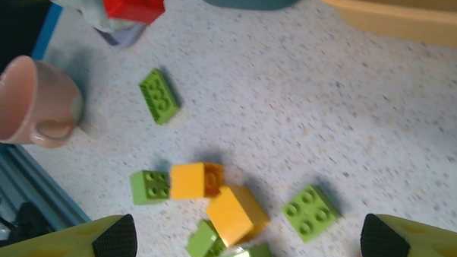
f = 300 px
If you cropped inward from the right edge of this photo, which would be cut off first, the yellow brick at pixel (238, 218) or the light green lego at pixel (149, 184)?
the yellow brick
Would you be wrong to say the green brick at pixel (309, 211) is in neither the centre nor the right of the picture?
yes
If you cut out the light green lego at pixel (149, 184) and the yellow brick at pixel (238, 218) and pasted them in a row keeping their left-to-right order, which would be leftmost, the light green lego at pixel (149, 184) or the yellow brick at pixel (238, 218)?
the light green lego
